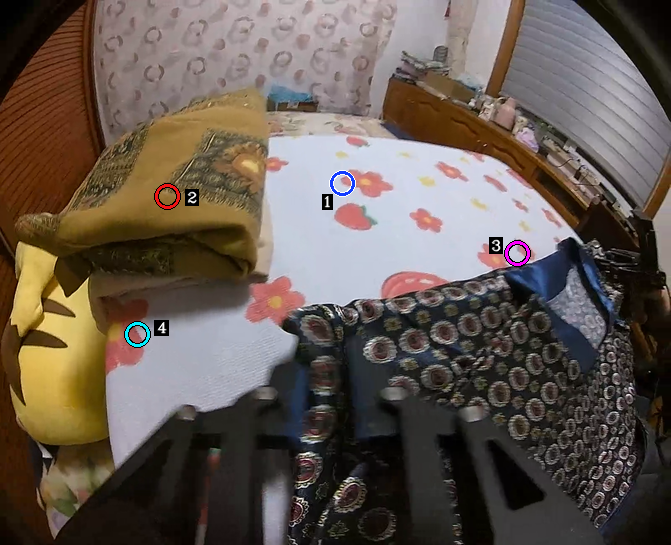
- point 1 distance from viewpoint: 9 inches.
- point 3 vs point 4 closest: Point 4.
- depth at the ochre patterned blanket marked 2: 4 inches.
